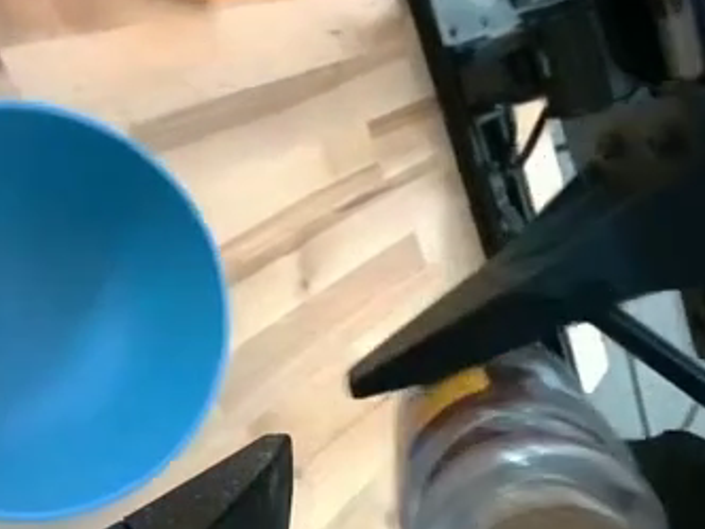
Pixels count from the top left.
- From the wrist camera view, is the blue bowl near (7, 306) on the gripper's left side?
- yes
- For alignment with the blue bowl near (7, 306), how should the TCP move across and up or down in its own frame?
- left 18.4 centimetres, then down 3.1 centimetres
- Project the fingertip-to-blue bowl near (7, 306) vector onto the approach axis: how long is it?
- 18.1 centimetres
